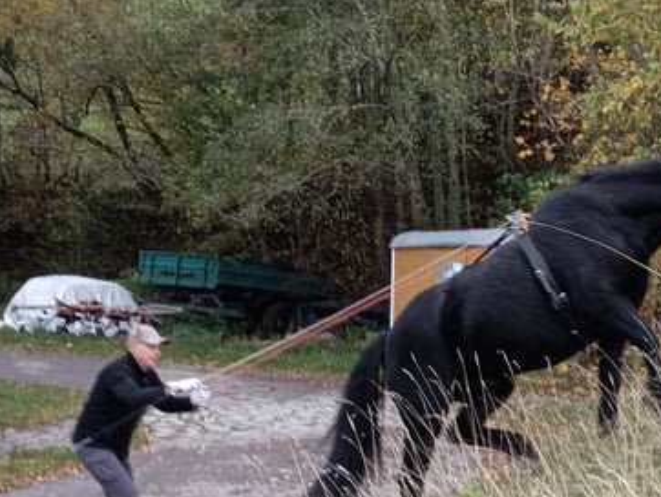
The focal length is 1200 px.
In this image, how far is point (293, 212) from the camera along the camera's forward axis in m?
25.7

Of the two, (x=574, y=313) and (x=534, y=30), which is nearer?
(x=574, y=313)

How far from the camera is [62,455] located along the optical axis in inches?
488

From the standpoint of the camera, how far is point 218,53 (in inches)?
940

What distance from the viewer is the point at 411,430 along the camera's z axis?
6.49 meters

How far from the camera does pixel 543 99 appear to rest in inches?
704

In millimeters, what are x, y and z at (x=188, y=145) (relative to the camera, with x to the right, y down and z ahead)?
(-3097, -2279, 27051)

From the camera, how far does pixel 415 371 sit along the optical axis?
6573 millimetres

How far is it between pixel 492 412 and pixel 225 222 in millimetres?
18749

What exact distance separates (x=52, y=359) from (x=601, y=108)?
12.5m

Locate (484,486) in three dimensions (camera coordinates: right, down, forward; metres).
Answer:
(0.80, 1.24, 6.21)

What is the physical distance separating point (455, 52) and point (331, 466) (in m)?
15.2

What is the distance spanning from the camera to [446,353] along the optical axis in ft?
21.5

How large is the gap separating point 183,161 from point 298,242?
10.1 feet

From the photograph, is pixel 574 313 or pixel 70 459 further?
pixel 70 459

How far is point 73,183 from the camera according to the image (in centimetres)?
3213

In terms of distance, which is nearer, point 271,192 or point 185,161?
point 271,192

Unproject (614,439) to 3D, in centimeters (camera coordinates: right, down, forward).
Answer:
(152, 103, 635)

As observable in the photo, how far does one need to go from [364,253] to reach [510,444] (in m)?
19.7

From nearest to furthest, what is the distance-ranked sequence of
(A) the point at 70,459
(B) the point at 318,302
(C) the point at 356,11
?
(A) the point at 70,459, (C) the point at 356,11, (B) the point at 318,302

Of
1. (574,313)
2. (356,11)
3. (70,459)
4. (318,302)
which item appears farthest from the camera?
(318,302)

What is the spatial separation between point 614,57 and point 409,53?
292 inches

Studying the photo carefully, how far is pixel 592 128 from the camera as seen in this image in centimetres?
1442
